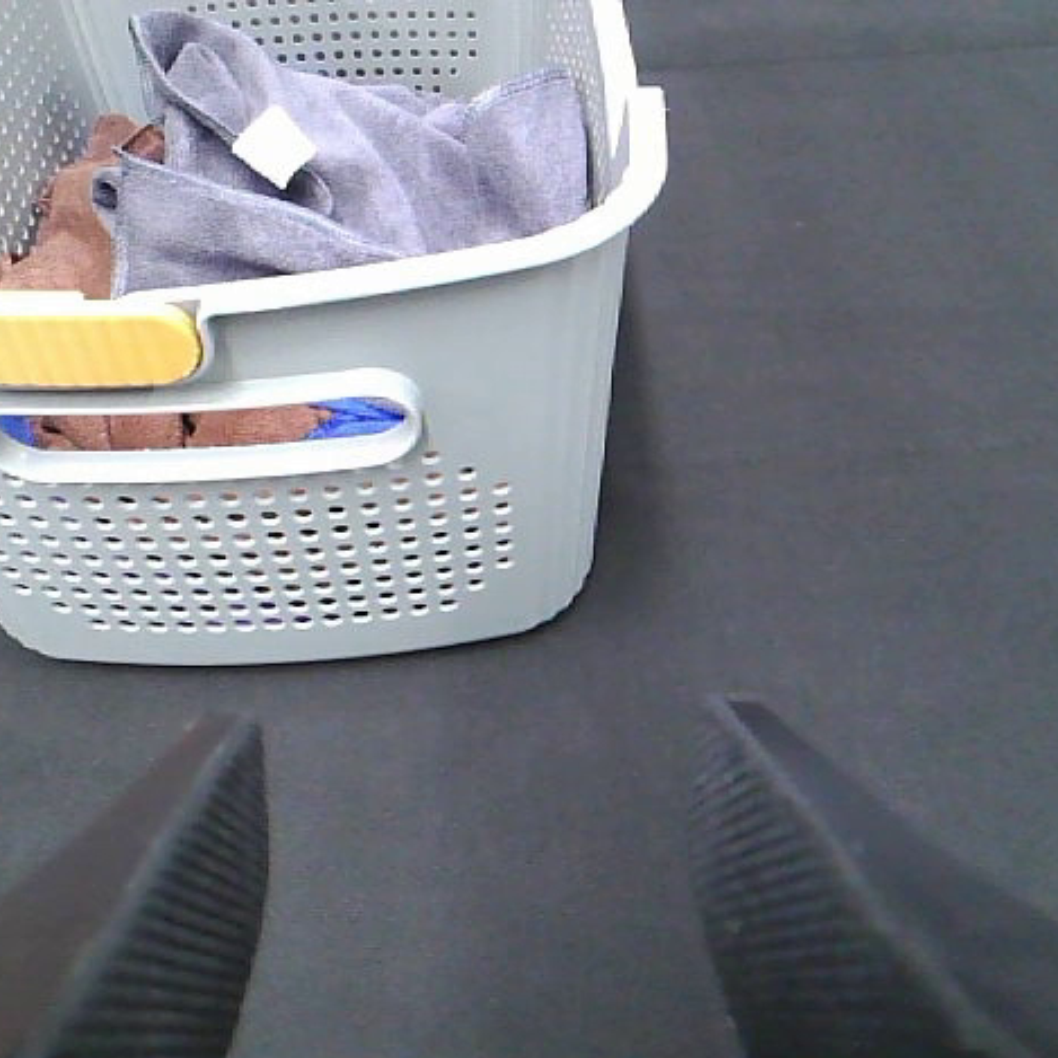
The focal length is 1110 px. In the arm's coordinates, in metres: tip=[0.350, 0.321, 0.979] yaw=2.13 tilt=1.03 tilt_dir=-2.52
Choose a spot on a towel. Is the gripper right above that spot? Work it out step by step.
Towel: pixel (362, 161)
Going straight down, the gripper lands: below the picture
Gap right in the picture ~ -0.056 m
Gap up in the picture ~ 0.349 m
Picture right, in the arm's axes = (cos(yaw), sin(yaw)) = (cos(2.13), sin(2.13)) = (-0.531, 0.848)
Picture up, in the arm's axes = (-sin(yaw), cos(yaw)) = (-0.848, -0.531)
Move = gap right * picture right + gap up * picture up = -0.056 * (-0.531, 0.848) + 0.349 * (-0.848, -0.531) = (-0.266, -0.233) m
New position = tip + move = (0.350, 0.321) + (-0.266, -0.233) = (0.084, 0.088) m
Length of the move = sqrt((-0.266)**2 + (-0.233)**2) = 0.354 m
Lined up (within 0.02 m)? 0.354 >= 0.02, so no
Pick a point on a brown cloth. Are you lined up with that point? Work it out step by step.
Brown cloth: pixel (66, 215)
Going straight down, the gripper lands: below the picture
Gap right in the picture ~ -0.189 m
Gap up in the picture ~ 0.347 m
Picture right, in the arm's axes = (cos(yaw), sin(yaw)) = (cos(2.13), sin(2.13)) = (-0.531, 0.848)
Picture up, in the arm's axes = (-sin(yaw), cos(yaw)) = (-0.848, -0.531)
Move = gap right * picture right + gap up * picture up = -0.189 * (-0.531, 0.848) + 0.347 * (-0.848, -0.531) = (-0.194, -0.345) m
New position = tip + move = (0.350, 0.321) + (-0.194, -0.345) = (0.156, -0.024) m
Length of the move = sqrt((-0.194)**2 + (-0.345)**2) = 0.396 m
Lined up (within 0.02 m)? 0.396 >= 0.02, so no
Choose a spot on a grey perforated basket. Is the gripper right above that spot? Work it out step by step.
Grey perforated basket: pixel (314, 565)
Going straight down, the gripper lands: below the picture
Gap right in the picture ~ -0.062 m
Gap up in the picture ~ 0.152 m
Picture right, in the arm's axes = (cos(yaw), sin(yaw)) = (cos(2.13), sin(2.13)) = (-0.531, 0.848)
Picture up, in the arm's axes = (-sin(yaw), cos(yaw)) = (-0.848, -0.531)
Move = gap right * picture right + gap up * picture up = -0.062 * (-0.531, 0.848) + 0.152 * (-0.848, -0.531) = (-0.096, -0.133) m
New position = tip + move = (0.350, 0.321) + (-0.096, -0.133) = (0.254, 0.188) m
Length of the move = sqrt((-0.096)**2 + (-0.133)**2) = 0.164 m
Lined up (within 0.02 m)? 0.164 >= 0.02, so no
